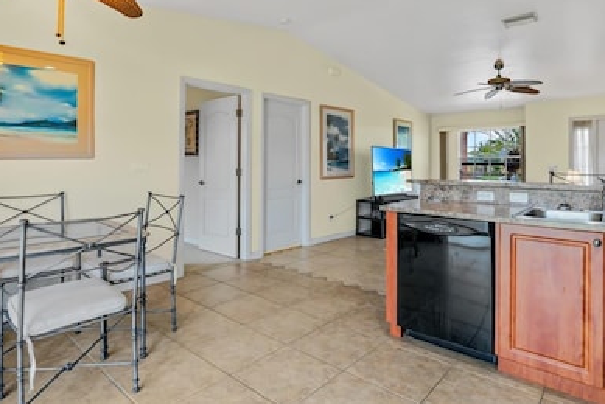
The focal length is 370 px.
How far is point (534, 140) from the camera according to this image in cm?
665

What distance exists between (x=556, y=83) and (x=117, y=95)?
19.9 feet

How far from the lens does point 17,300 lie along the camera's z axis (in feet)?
5.94

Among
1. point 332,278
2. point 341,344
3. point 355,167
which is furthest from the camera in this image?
point 355,167

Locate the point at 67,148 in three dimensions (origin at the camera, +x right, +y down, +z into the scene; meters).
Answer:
(-1.89, -0.45, 3.05)

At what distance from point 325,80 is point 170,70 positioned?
7.72 feet

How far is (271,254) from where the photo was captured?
477cm

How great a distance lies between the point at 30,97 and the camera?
2824 millimetres

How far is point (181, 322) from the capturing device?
2.85 metres

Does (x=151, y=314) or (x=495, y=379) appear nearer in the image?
(x=495, y=379)

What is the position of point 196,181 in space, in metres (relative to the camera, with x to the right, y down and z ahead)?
(-1.40, -0.31, 5.04)

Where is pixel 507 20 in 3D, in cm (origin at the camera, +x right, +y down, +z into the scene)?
(221, -195, 376)

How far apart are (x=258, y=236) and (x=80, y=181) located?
204 cm

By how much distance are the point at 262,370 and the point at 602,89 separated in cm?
666

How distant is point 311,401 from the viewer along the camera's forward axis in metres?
1.92

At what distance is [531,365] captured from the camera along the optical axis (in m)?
1.99

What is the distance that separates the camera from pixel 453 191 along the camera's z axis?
109 inches

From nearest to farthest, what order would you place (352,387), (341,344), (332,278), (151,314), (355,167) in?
(352,387)
(341,344)
(151,314)
(332,278)
(355,167)

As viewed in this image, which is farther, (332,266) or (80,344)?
(332,266)

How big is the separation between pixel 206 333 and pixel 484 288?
1.82 m

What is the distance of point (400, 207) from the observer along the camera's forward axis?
7.86 feet

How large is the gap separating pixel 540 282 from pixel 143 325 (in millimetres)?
2337

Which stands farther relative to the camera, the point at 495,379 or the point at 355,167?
the point at 355,167
